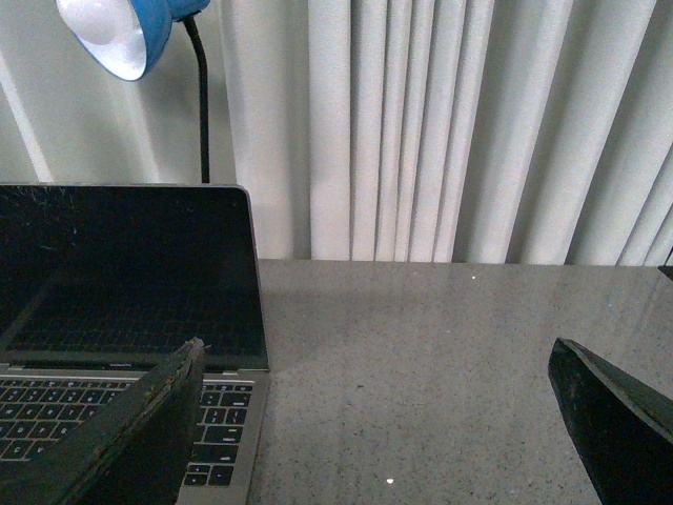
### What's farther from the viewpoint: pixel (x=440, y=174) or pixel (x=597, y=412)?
I think pixel (x=440, y=174).

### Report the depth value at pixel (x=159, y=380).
Around 79 mm.

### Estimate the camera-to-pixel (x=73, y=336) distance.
It's roughly 398 mm from the lens.

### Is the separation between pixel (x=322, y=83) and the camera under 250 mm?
nope

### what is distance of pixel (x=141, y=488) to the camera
74 mm from the camera.

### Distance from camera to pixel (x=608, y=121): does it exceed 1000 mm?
nope

